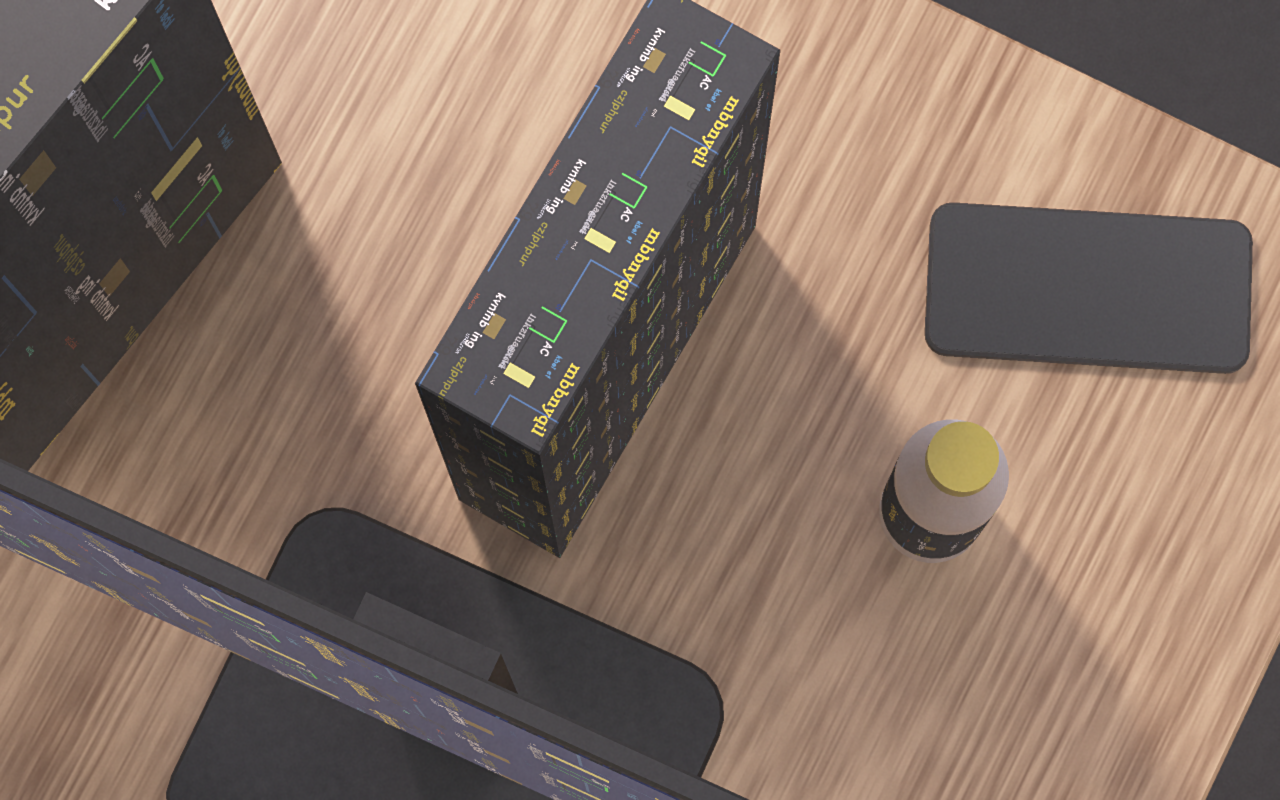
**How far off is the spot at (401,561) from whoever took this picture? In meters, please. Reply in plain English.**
Close to 1.40m.

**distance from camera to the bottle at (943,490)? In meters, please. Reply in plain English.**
Looks like 1.28m.

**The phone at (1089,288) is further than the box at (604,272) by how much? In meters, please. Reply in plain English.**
My estimate is 0.27m.

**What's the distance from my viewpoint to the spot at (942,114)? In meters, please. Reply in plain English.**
Depth: 1.45m.

